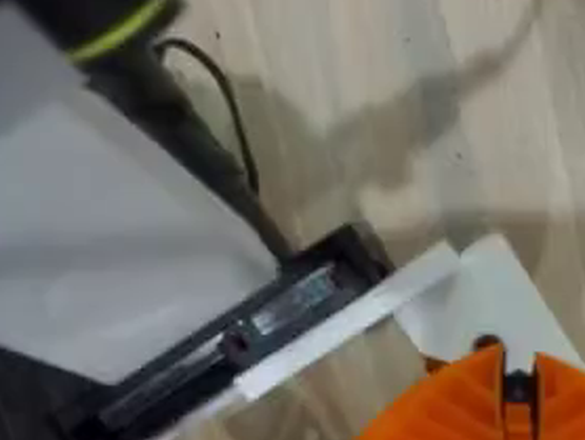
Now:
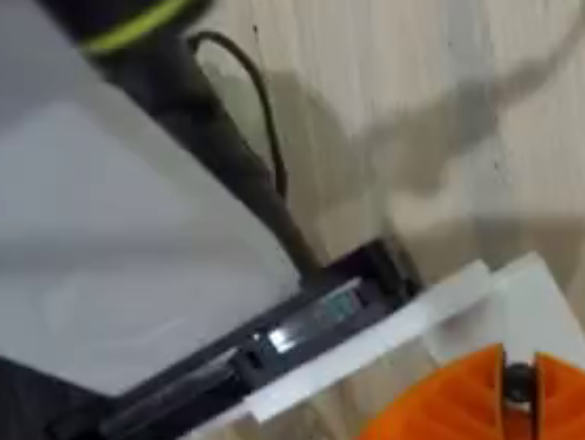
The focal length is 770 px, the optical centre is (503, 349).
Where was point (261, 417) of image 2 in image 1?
[250, 399]
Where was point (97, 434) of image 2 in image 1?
[98, 421]
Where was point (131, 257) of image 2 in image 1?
[118, 247]
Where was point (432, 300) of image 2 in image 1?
[401, 280]
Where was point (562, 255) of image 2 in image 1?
[528, 241]
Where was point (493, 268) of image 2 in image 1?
[459, 249]
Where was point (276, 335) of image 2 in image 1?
[259, 319]
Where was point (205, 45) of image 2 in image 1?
[170, 52]
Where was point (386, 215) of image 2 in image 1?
[355, 205]
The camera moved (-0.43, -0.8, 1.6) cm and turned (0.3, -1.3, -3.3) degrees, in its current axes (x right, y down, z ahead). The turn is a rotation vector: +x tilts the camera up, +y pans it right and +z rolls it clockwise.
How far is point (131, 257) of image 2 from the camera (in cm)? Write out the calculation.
Same point in image 1: (118, 247)
Lens distortion: small
Corrected for the turn = (118, 247) rotated by (-0.3, 1.3, 3.3) degrees = (146, 231)
Shift in y = 231 − 257 = -26 px
Pixels from centre = 231 − 349 = -118 px
Depth = (focal length × move down − pixels from centre × move ahead) / shift = (770 × (-0.8) − (-118) × 1.6) / (-26) = (-616 − (-188.8)) / (-26) = -427.2 / (-26) = 16.4 cm
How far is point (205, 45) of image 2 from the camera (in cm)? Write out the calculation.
Same point in image 1: (170, 52)
Lens distortion: small
Corrected for the turn = (170, 52) rotated by (-0.3, 1.3, 3.3) degrees = (208, 41)
Shift in y = 41 − 45 = -4 px, too small to triangulate
Estimated depth ≈ 37.5 cm
